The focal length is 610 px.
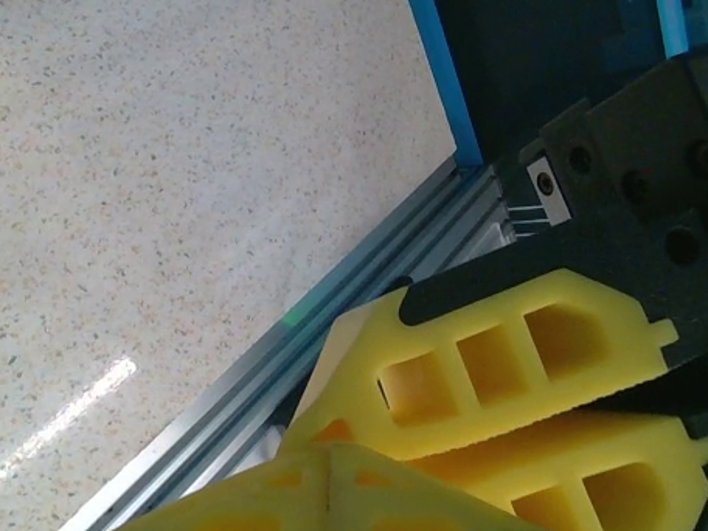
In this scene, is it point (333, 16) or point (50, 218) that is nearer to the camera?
point (50, 218)

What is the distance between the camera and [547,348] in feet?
0.307

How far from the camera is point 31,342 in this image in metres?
0.326

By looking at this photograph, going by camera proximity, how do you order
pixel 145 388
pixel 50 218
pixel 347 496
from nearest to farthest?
pixel 347 496, pixel 50 218, pixel 145 388

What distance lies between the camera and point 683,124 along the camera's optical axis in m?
0.098

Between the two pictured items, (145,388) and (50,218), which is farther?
(145,388)

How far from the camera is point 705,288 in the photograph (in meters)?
0.094

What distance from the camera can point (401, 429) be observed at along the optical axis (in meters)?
0.091

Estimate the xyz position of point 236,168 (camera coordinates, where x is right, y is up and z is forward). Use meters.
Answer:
(-0.086, 0.071, 0.435)

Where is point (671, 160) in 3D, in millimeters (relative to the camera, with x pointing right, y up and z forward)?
(53, 17, 103)

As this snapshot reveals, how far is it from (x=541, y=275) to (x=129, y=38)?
358mm

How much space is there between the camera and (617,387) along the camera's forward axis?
3.50 inches

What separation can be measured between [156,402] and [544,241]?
1.134ft

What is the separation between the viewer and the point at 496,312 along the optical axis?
9.1cm

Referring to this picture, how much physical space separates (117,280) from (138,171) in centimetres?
7.0

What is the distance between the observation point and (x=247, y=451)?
442mm

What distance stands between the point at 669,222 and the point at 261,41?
1.354 ft

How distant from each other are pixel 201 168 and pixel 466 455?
35.2cm

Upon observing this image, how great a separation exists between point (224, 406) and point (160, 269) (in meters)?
0.111

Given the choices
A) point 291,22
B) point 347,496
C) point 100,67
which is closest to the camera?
point 347,496

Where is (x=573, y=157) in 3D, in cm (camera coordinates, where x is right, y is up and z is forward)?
(4.5, 2.2, 12.7)

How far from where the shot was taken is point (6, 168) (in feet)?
1.036
